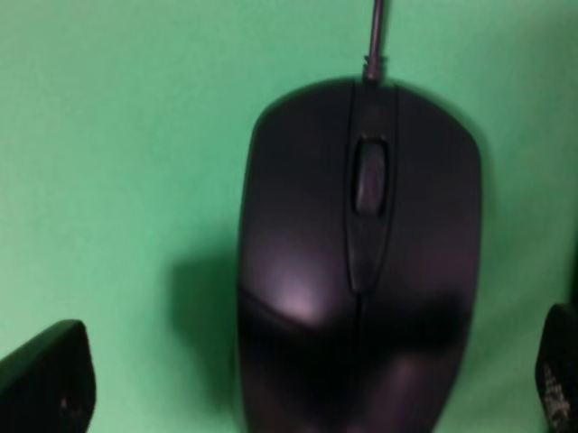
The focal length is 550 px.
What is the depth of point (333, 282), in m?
0.132
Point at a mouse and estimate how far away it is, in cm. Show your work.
Pixel: (359, 234)
Edges: (241, 214), (481, 221)
Size in pixels = √((481 − 241)² + (221 − 214)²) = 240 px
Real size ≈ 5.9 cm
Depth = focal length × real size / size in pixels = 550 × 5.9 / 240 = 13.5 cm
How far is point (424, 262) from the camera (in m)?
0.133
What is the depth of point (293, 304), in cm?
13.3
